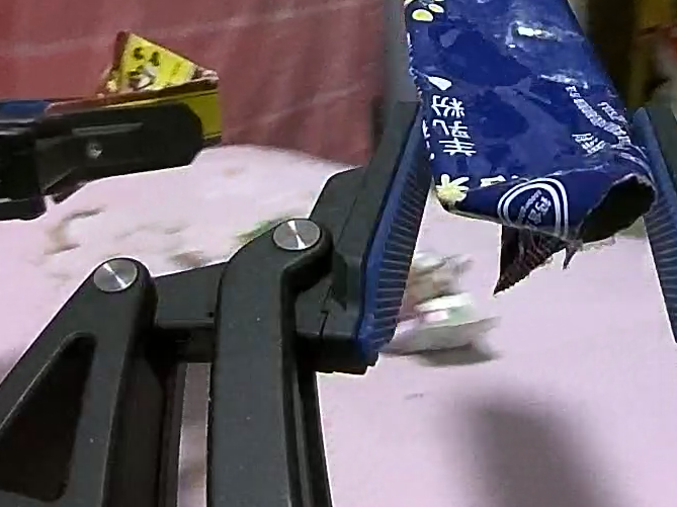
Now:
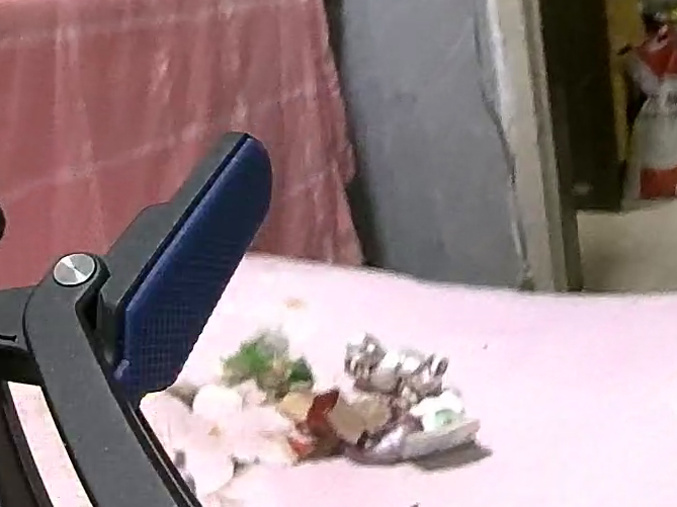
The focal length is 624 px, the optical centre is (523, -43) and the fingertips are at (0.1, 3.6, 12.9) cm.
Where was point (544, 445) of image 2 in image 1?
[554, 354]
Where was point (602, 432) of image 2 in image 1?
[613, 351]
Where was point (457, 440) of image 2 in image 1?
[464, 339]
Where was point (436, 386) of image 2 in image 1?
[454, 285]
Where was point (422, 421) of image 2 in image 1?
[435, 315]
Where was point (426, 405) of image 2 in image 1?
[441, 302]
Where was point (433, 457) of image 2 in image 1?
[440, 353]
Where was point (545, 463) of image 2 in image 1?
[556, 371]
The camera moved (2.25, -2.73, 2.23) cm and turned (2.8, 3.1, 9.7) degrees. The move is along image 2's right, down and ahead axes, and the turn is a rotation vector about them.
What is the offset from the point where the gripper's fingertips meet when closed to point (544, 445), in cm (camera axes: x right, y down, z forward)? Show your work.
Same point in image 1: (554, 354)
Lens distortion: too large to triangulate
Estimated depth ≈ 22.0 cm
Right of the camera ≈ 1.0 cm
Down from the camera ≈ 22.3 cm
From the fingertips = (right, down, depth) − fingertips = (1.0, 22.3, 22.0) − (0.1, 3.6, 12.9) = (0.9, 18.7, 9.1) cm
Would the fingertips close on that exact spot? no
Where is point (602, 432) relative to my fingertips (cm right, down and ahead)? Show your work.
Same point in image 1: (613, 351)
Lens distortion: too large to triangulate
Estimated depth ≈ 22.5 cm
Right of the camera ≈ 3.7 cm
Down from the camera ≈ 22.0 cm
From the fingertips = (right, down, depth) − fingertips = (3.7, 22.0, 22.5) − (0.1, 3.6, 12.9) = (3.6, 18.4, 9.6) cm
Would the fingertips close on that exact spot? no
